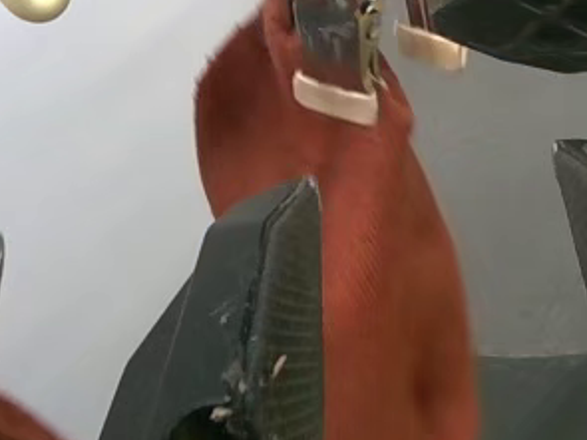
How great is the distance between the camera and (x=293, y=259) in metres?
0.087

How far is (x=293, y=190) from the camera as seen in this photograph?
9.9cm

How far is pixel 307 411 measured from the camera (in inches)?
3.22

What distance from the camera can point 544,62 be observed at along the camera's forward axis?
0.140m

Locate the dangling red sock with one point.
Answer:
(385, 267)

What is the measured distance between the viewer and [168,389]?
0.069m

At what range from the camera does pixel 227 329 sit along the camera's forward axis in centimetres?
7.3

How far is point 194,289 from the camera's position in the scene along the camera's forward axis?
7.8 centimetres

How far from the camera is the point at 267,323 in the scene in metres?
0.074
